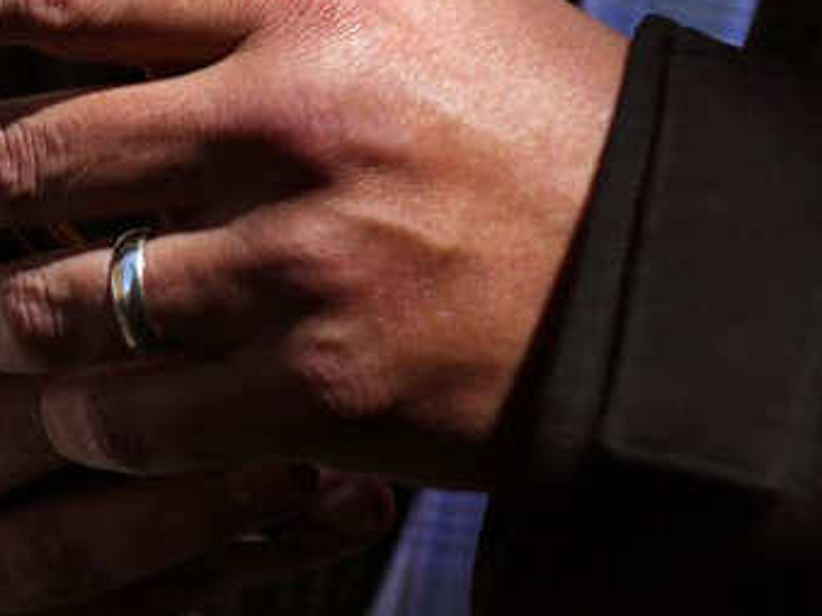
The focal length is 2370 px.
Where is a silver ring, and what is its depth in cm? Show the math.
Location: (134, 297)
Edge pixels: (124, 234), (144, 355)
Size in the image = √((144 − 124)² + (355 − 234)²) = 123 px
Physical size ≈ 2.2 cm
Distance = focal length × physical size ÷ size in the image = 2370 × 2.2 ÷ 123 = 42.4 cm
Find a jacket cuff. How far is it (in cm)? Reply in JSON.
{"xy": [692, 357], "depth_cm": 40.1}
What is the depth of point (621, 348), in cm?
40.1
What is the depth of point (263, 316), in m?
0.43
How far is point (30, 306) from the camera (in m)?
0.44
